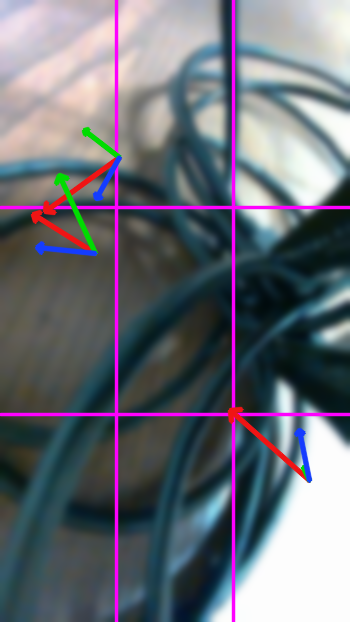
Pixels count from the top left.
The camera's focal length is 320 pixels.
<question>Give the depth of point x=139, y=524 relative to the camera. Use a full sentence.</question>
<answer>The distance from the camera to point x=139, y=524 comes out to 7.1 cm.</answer>
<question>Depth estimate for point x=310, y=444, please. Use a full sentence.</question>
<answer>The range from the camera to point x=310, y=444 is 10.3 cm.</answer>
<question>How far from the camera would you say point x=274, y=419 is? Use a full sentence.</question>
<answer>Point x=274, y=419 appears at a camera distance of 9.9 cm.</answer>
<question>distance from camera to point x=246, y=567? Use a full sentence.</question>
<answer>The distance from the camera to point x=246, y=567 comes out to 7.6 cm.</answer>
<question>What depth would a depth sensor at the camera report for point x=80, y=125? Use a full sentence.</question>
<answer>From where the picture was taken, point x=80, y=125 is about 12.4 cm away.</answer>
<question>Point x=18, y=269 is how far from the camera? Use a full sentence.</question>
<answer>Point x=18, y=269 appears at a camera distance of 8.9 cm.</answer>
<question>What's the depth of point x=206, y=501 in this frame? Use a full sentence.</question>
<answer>The estimated depth of point x=206, y=501 from the camera is 7.7 cm.</answer>
